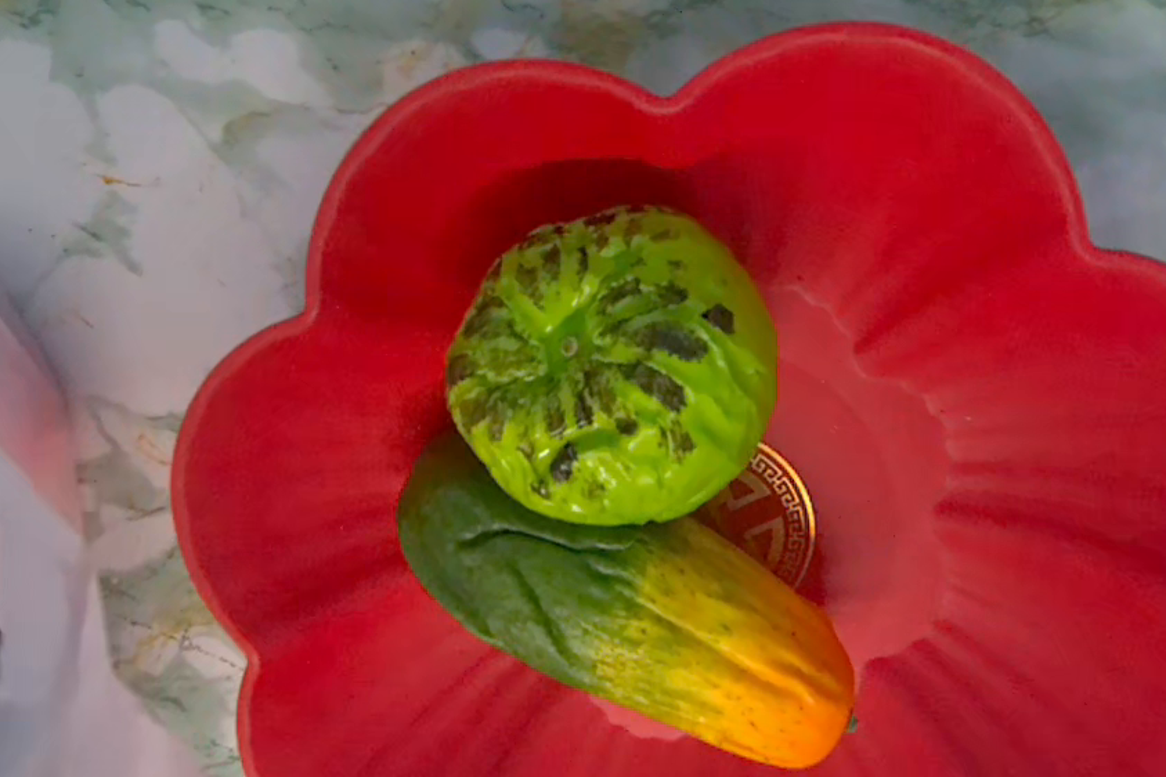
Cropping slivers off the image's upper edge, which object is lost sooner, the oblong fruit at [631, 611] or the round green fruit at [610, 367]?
the round green fruit
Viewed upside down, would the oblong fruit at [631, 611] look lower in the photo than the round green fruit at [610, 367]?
no
